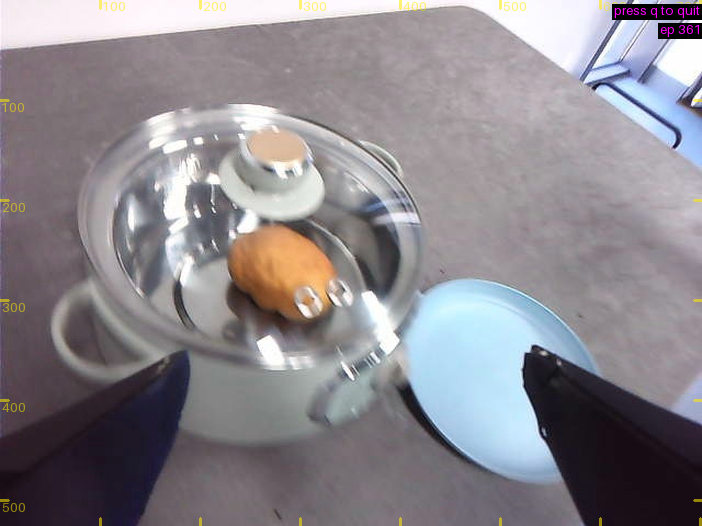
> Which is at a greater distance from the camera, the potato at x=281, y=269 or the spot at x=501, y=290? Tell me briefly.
Looks like the spot at x=501, y=290.
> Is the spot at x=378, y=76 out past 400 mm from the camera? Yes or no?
Yes.
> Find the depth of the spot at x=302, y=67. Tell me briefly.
Maybe 772 mm.
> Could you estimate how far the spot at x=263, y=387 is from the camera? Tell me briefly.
Roughly 304 mm.
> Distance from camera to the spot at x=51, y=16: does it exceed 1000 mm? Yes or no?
No.
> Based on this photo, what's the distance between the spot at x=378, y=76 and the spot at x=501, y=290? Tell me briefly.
Close to 452 mm.
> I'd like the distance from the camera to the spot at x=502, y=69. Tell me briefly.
Depth: 937 mm.
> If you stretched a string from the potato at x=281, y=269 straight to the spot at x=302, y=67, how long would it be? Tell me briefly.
They're about 503 mm apart.
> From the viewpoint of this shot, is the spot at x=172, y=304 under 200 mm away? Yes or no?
No.
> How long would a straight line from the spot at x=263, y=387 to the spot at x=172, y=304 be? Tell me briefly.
Best guess: 139 mm.
